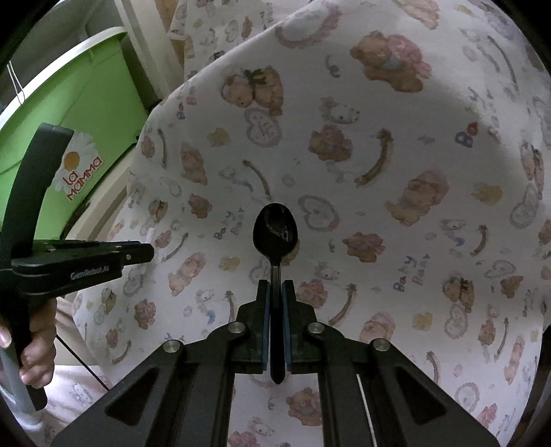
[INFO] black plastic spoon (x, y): (x=274, y=231)
